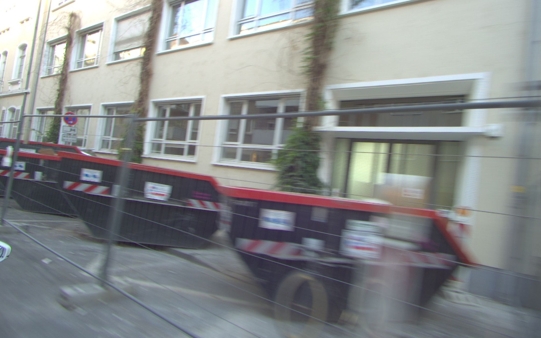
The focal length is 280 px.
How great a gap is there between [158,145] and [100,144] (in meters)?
3.11

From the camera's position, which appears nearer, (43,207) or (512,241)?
(512,241)

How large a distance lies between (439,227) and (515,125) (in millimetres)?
3023

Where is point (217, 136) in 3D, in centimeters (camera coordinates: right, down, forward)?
(-173, -122, 880)

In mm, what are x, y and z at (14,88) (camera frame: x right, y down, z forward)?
(-16906, -5551, 18272)

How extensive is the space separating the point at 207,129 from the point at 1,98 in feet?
64.9

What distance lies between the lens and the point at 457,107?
1410 millimetres

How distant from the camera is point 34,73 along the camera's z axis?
55.1 ft

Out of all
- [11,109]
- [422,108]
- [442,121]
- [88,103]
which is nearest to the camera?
[422,108]

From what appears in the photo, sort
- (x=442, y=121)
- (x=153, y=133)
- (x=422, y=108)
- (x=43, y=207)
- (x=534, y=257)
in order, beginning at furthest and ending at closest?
1. (x=153, y=133)
2. (x=43, y=207)
3. (x=442, y=121)
4. (x=534, y=257)
5. (x=422, y=108)

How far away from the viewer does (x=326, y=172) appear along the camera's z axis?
7108 millimetres

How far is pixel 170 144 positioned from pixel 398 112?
9910 mm

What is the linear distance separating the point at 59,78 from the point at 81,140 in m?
3.35

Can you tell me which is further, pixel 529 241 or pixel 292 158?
pixel 292 158

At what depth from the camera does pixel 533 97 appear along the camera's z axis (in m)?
1.23

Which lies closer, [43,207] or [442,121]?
[442,121]

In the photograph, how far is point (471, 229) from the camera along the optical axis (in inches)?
204

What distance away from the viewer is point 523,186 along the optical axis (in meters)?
4.94

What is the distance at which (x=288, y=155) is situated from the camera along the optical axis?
7.36 m

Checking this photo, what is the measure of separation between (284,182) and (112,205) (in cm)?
374

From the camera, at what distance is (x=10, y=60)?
19.1 meters

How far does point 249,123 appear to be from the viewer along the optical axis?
1093cm

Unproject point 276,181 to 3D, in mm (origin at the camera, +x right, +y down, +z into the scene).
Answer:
(140, 120, 7488)
